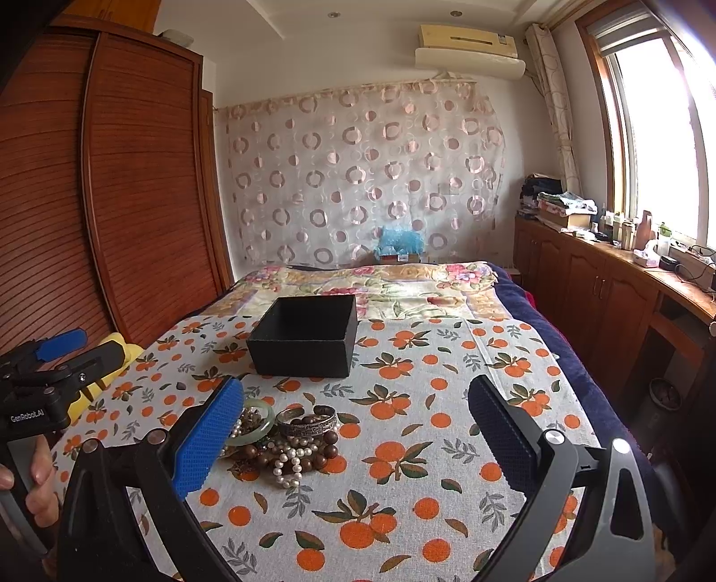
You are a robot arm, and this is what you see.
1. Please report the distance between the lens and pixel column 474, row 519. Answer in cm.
15 centimetres
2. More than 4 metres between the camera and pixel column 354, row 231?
No
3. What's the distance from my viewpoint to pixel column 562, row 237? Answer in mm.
1294 millimetres
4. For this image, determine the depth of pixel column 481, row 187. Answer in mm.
1856 millimetres
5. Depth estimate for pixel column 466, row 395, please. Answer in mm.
282 millimetres
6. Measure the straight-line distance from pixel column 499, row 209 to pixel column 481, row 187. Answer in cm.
24 centimetres
